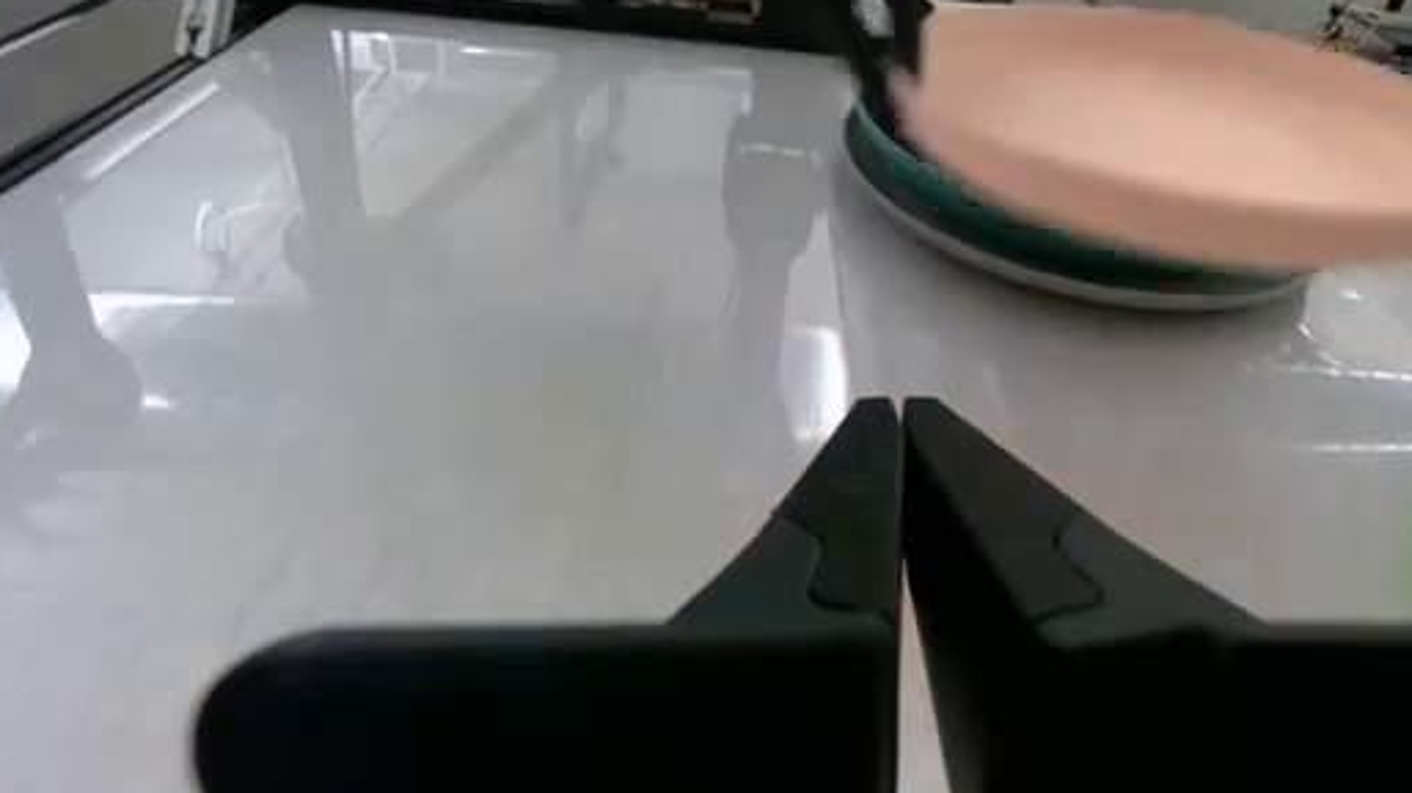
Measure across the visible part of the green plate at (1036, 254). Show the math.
Actual size ≈ 19.6 cm
Edge pixels: (852, 161), (1239, 307)
Size in the image = √((1239 − 852)² + (307 − 161)²) = 414 px
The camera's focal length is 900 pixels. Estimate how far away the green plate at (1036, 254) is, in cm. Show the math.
Depth = focal length × actual size / size in the image = 900 × 19.6 / 414 = 42.6 cm
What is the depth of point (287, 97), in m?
0.50
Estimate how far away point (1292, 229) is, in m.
0.26
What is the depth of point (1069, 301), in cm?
41.4
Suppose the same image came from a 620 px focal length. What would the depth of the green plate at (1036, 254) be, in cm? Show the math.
Depth = focal length × actual size / size in the image = 620 × 19.6 / 414 = 29.4 cm
